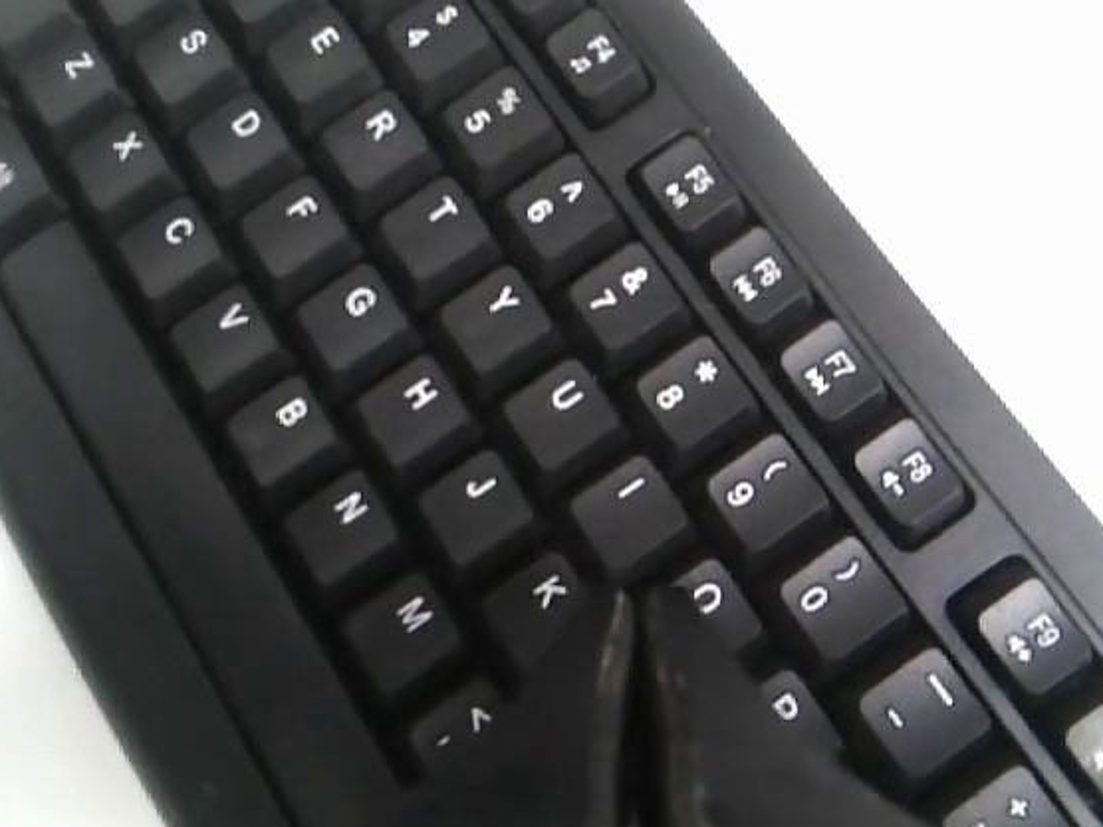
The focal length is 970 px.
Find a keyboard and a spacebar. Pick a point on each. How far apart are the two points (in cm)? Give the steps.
Keyboard: pixel (415, 322), depth ~ 15.9 cm
Spacebar: pixel (296, 714), depth ~ 14.8 cm
Gap in the image plane ~ 6.2 cm
Depth gap = 15.9 - 14.8 = 1.1 cm
Straight-line distance = sqrt(gap in the image plane**2 + depth gap**2) = sqrt(6.2**2 + 1.1**2) = 6.3 cm
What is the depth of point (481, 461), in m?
0.151
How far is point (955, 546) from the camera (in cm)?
14.5
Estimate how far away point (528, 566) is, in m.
0.149
